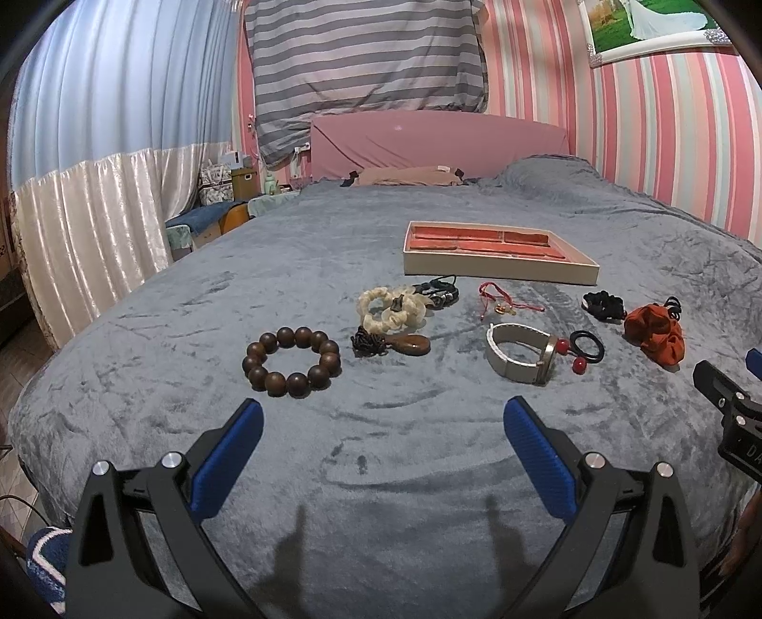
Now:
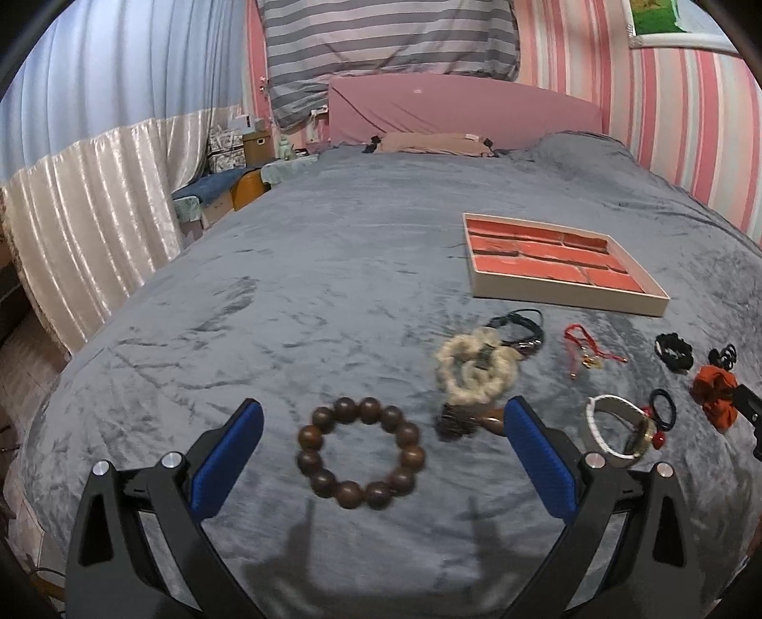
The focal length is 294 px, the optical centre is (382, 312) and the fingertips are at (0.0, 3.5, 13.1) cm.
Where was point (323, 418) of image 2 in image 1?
[267, 339]
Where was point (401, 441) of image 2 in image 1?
[322, 352]
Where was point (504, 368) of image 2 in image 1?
[409, 304]
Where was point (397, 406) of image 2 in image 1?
[324, 332]
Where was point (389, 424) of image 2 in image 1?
[316, 343]
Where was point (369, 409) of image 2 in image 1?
[302, 334]
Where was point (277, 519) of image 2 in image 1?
[220, 405]
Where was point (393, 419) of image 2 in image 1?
[319, 339]
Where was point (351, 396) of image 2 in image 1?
[291, 327]
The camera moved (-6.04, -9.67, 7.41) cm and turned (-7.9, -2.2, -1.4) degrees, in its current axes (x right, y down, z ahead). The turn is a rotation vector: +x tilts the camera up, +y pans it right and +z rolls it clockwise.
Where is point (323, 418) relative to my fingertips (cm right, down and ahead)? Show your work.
Same point in image 1: (267, 339)
Lens distortion: small
With the camera's turn undone = (267, 339) rotated by (7.9, 2.2, 1.4) degrees = (280, 296)
Parallax in y = 296 − 418 = -122 px
Pixels from centre = 296 − 312 = -16 px
Depth = (focal length × move down − pixels from centre × move ahead) ÷ parallax = (294 × (-9.67) − (-16) × 7.41) ÷ (-122) = (-2842.98 − (-118.56)) ÷ (-122) = -2724.42 ÷ (-122) = 22.3 cm
Right of the camera ≈ -4.8 cm
Down from the camera ≈ 8.6 cm
Offset = (right, down, depth) − fingertips = (-4.8, 8.6, 22.3) − (0.0, 3.5, 13.1) = (-4.8, 5.1, 9.2) cm
Would closing now pinch that exact spot? no
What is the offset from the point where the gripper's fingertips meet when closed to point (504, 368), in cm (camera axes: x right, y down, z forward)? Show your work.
Same point in image 1: (409, 304)
Lens distortion: small
With the camera's turn undone = (409, 304) rotated by (7.9, 2.2, 1.4) degrees = (422, 264)
Parallax in y = 264 − 368 = -104 px
Pixels from centre = 264 − 312 = -48 px
Depth = (focal length × move down − pixels from centre × move ahead) ÷ parallax = (294 × (-9.67) − (-48) × 7.41) ÷ (-104) = (-2842.98 − (-355.68)) ÷ (-104) = -2487.3 ÷ (-104) = 23.9 cm
Right of the camera ≈ 10.6 cm
Down from the camera ≈ 4.9 cm
Offset = (right, down, depth) − fingertips = (10.6, 4.9, 23.9) − (0.0, 3.5, 13.1) = (10.6, 1.4, 10.8) cm
Would closing now pinch that exact spot? no
